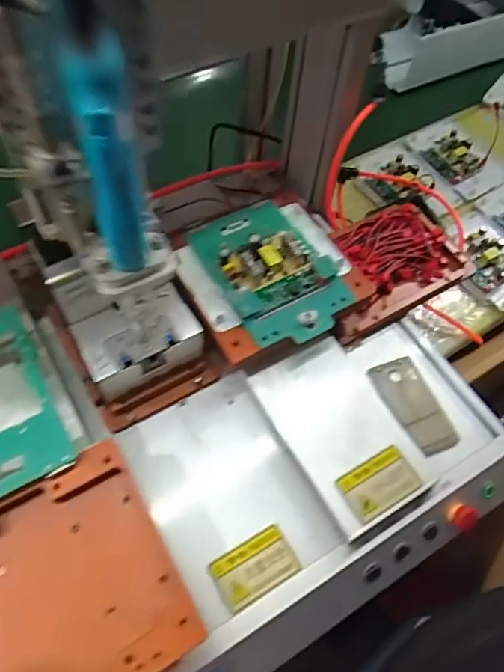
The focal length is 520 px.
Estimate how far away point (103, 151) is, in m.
0.323
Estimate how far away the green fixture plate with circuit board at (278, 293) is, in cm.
61.0
